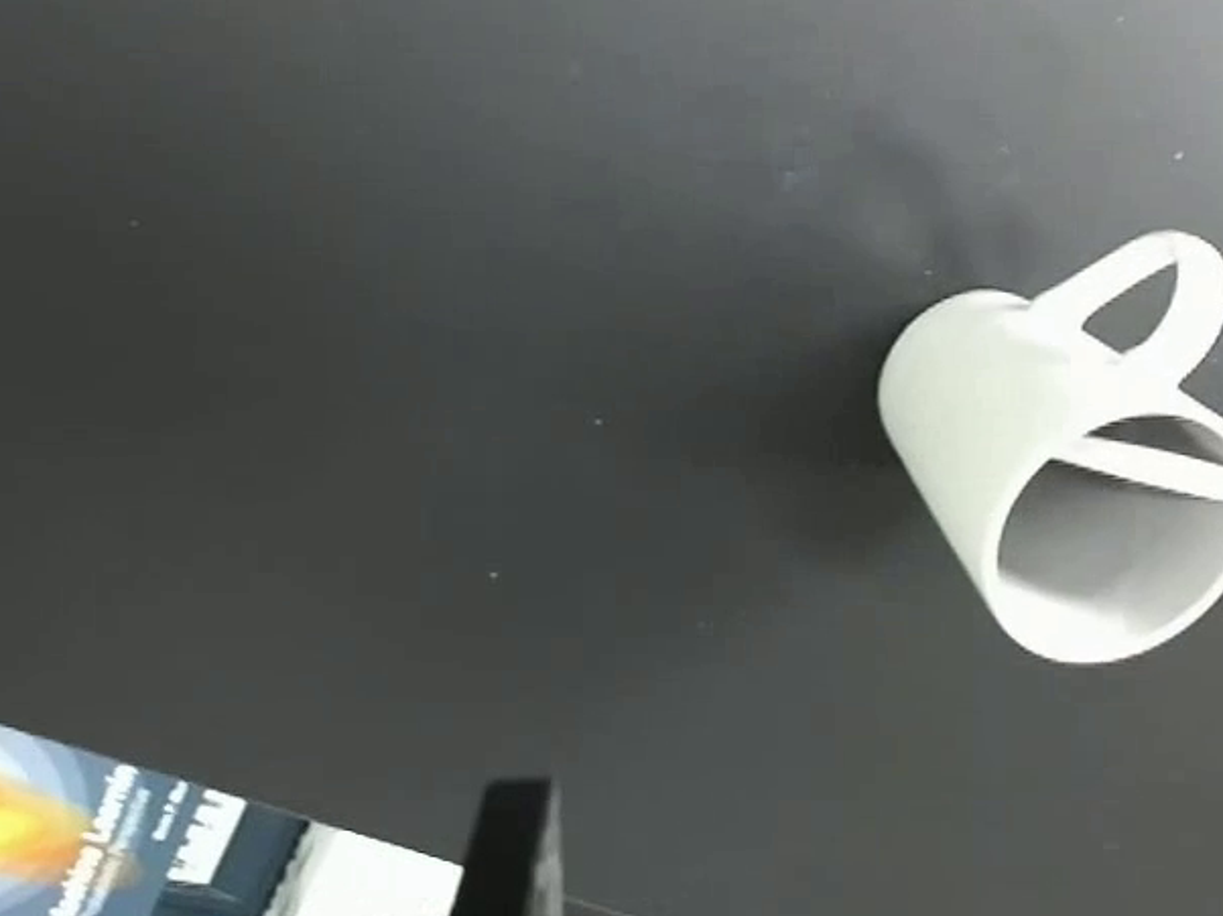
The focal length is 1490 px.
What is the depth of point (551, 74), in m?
0.459
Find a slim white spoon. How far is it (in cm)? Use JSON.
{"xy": [1167, 474], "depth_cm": 44.8}
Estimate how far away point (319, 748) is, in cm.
56.8
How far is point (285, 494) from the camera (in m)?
0.512
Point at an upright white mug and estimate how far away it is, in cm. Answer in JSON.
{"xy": [978, 413], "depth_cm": 45.5}
